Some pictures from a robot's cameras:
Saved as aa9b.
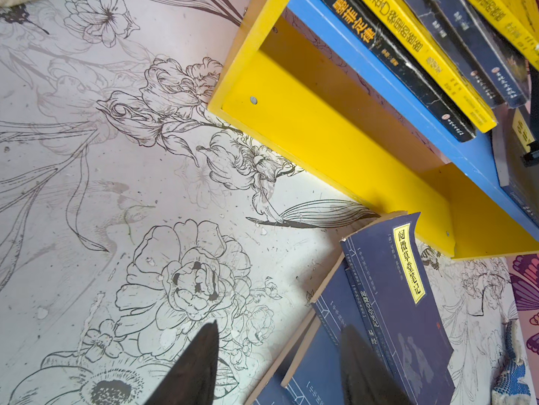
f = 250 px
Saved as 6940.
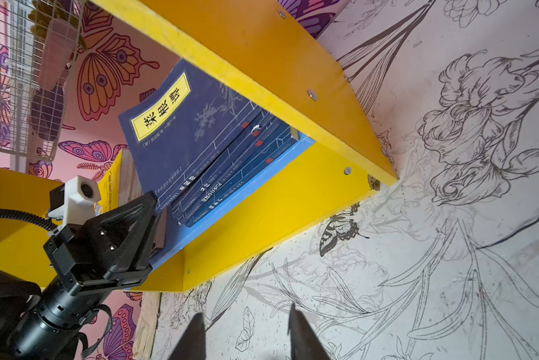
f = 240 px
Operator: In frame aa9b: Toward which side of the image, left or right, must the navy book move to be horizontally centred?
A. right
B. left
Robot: B
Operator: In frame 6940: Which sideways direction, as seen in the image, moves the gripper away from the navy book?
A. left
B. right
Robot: B
